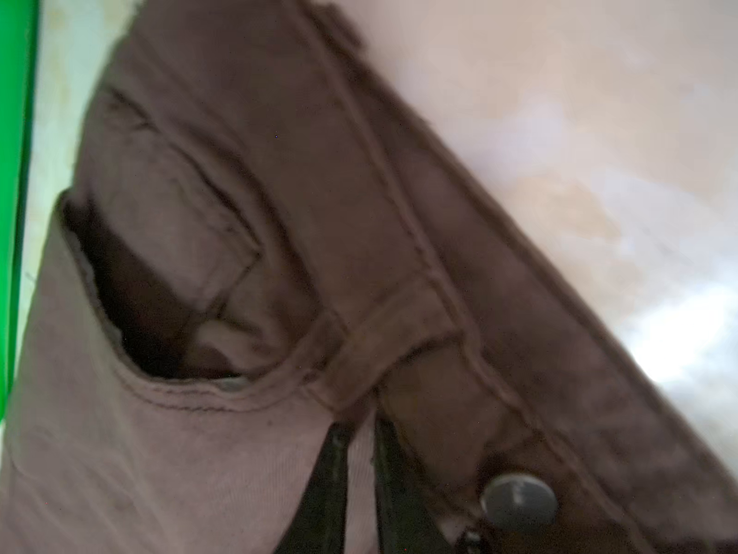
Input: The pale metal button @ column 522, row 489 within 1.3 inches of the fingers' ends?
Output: no
